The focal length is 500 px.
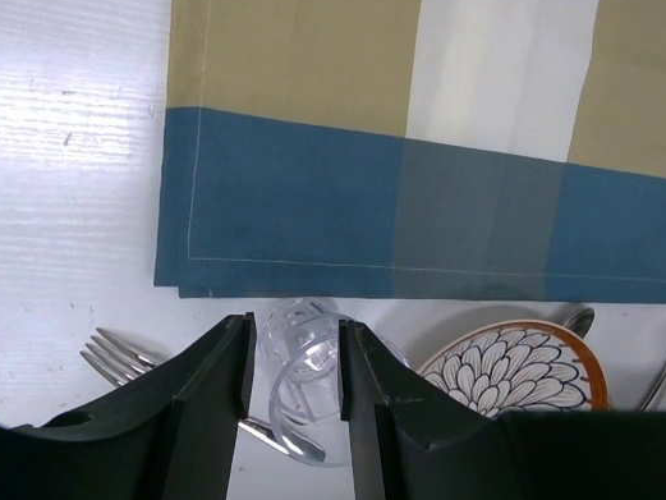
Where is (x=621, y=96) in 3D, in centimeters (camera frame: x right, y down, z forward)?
(21.7, -11.5, 38.9)

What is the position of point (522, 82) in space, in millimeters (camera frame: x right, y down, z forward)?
(130, -115, 355)

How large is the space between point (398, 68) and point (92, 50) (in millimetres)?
182

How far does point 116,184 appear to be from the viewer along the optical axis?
0.962 ft

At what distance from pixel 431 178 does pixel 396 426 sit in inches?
11.76

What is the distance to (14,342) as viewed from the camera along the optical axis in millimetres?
293

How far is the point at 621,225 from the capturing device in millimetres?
418

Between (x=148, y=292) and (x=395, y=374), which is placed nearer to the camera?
(x=395, y=374)

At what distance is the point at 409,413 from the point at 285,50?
273mm

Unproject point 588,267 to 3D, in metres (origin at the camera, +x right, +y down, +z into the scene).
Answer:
(0.209, 0.015, 0.417)

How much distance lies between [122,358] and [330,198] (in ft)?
0.557

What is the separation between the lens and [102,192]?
11.48 inches

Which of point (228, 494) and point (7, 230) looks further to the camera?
point (228, 494)

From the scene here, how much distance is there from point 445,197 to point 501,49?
0.341 feet

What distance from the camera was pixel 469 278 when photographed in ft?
1.257

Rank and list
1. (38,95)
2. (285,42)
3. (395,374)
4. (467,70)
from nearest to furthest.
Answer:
(395,374)
(38,95)
(285,42)
(467,70)

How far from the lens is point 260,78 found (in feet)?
0.996

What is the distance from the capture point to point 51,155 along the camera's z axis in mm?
279

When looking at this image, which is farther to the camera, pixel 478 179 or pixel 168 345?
pixel 478 179

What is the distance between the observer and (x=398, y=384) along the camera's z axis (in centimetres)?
9.2

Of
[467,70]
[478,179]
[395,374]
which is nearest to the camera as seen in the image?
[395,374]

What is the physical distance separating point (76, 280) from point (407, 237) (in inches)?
8.61

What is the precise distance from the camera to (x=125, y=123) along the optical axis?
0.944 ft
